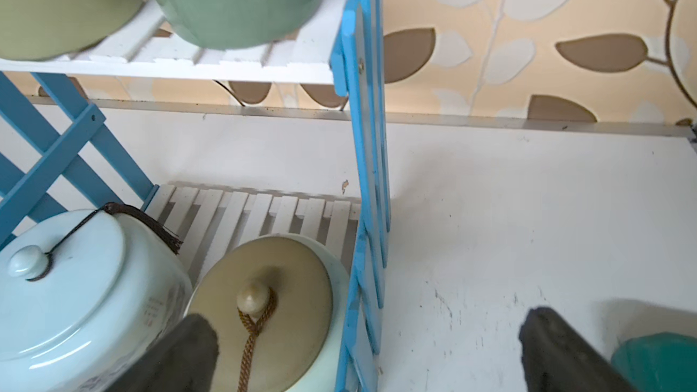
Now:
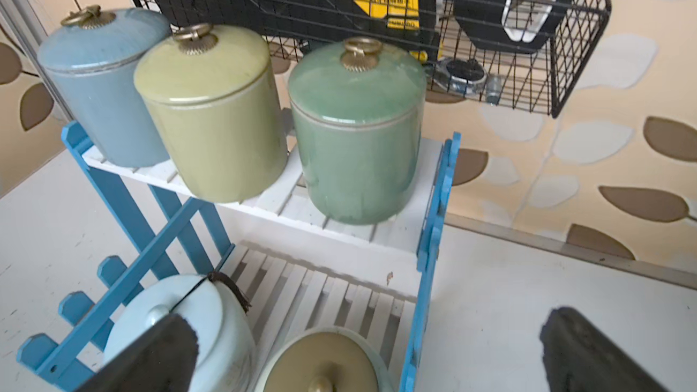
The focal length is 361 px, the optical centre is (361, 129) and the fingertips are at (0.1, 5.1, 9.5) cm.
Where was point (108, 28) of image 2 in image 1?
out of view
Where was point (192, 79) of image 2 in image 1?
out of view
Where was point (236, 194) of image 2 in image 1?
[60, 42]
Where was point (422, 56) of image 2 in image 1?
out of view
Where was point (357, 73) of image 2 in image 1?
out of view
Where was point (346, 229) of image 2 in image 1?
[227, 56]
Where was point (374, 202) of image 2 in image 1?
[258, 7]
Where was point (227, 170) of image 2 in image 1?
[28, 0]
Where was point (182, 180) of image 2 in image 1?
out of view
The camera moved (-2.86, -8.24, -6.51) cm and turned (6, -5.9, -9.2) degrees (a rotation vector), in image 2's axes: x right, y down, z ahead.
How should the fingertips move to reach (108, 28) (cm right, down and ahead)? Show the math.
Match in image 1: out of view, so can't triangulate
Estimated depth ≈ 24.0 cm
Right of the camera ≈ -16.9 cm
Down from the camera ≈ -6.3 cm
From the fingertips = (right, down, depth) - fingertips = (-16.9, -6.3, 24.0) - (0.1, 5.1, 9.5) = (-17.0, -11.4, 14.5) cm
Would the fingertips close on that exact spot? no
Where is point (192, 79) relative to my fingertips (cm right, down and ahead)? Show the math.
Match in image 1: out of view, so can't triangulate
Estimated depth ≈ 20.2 cm
Right of the camera = (x - centre x) · depth / focal length = (192 - 361) · 20.2 / 361 = -9.5 cm
Down from the camera = (y - centre y) · depth / focal length = (79 - 129) · 20.2 / 361 = -2.8 cm
From the fingertips = (right, down, depth) - fingertips = (-9.5, -2.8, 20.2) - (0.1, 5.1, 9.5) = (-9.6, -7.9, 10.7) cm
Would the fingertips close on that exact spot? no
